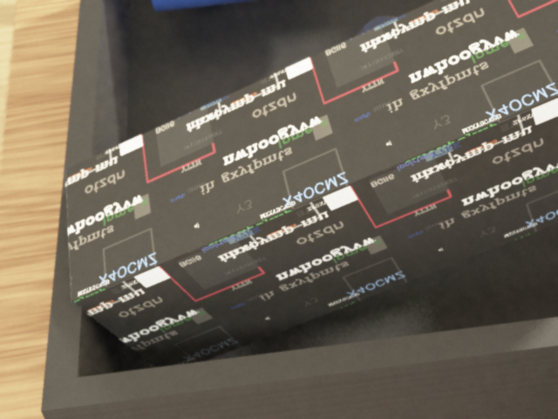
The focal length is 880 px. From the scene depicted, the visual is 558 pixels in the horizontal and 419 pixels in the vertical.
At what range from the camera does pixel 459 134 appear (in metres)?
0.281

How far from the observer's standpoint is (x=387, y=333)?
0.384 m

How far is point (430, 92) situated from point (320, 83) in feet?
0.142

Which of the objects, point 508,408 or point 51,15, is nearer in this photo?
point 508,408

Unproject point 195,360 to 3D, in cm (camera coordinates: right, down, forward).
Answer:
(-3.4, 6.1, 35.8)

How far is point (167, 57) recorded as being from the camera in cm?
53.6

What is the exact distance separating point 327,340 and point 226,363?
0.326ft

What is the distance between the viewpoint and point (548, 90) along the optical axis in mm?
276

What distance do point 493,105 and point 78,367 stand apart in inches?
6.40

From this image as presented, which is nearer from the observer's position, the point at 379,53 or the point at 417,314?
the point at 379,53

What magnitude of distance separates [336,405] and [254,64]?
0.275m

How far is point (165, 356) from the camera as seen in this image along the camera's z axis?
351mm

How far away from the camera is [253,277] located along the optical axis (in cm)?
32.0

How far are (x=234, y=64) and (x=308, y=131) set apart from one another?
230 mm

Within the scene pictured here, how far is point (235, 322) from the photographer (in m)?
0.341

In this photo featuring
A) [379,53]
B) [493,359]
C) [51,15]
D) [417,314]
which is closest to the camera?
[493,359]

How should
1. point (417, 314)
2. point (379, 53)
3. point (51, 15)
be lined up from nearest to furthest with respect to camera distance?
point (379, 53) → point (417, 314) → point (51, 15)

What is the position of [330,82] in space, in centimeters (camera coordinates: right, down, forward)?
(1.9, -4.6, 31.6)

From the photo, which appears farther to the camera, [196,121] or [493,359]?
[196,121]

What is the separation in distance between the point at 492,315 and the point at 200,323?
13.4 centimetres

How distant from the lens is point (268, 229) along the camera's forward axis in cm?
29.9

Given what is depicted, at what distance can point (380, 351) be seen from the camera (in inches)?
11.49

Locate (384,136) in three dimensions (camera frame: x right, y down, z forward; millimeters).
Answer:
(35, -24, 293)
